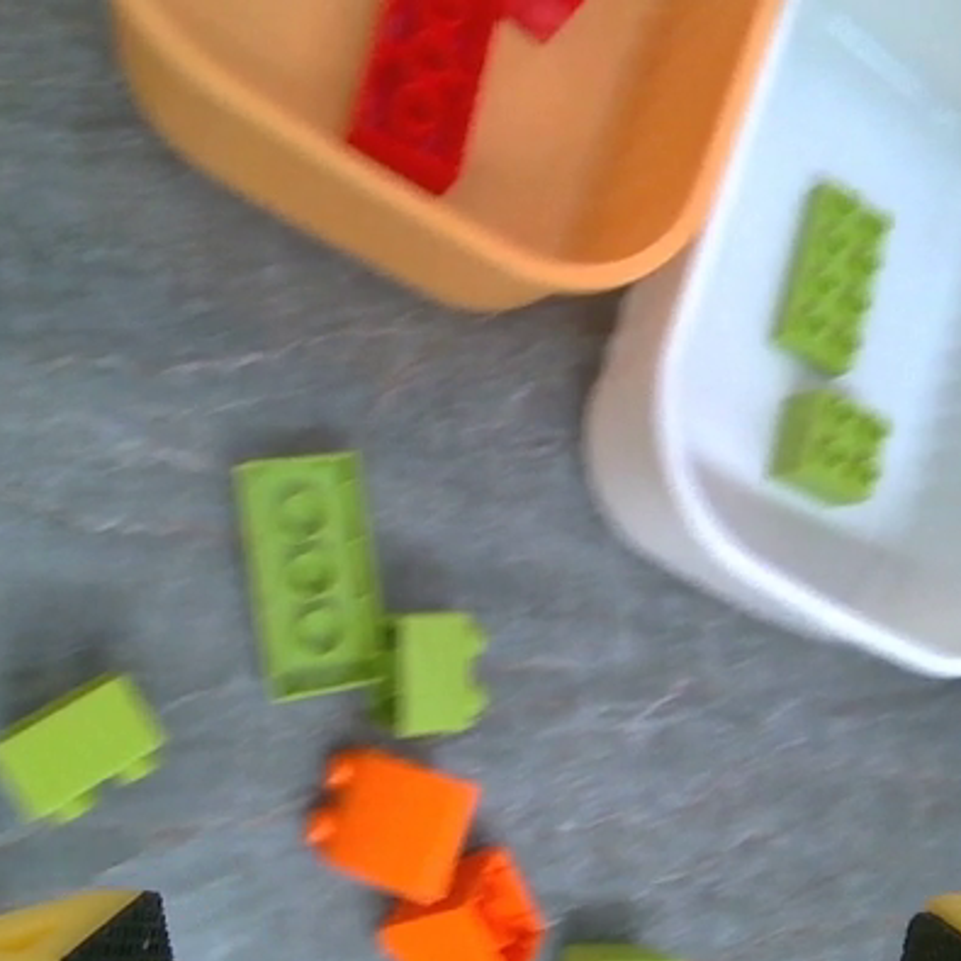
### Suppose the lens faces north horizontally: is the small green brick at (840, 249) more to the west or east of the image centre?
east

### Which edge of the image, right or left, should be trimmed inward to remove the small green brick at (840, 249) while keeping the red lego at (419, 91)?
right

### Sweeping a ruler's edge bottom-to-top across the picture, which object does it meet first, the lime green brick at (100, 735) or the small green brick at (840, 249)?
the lime green brick

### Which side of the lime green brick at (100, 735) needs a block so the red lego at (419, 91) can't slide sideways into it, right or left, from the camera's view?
right

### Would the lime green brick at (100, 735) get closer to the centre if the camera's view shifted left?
yes

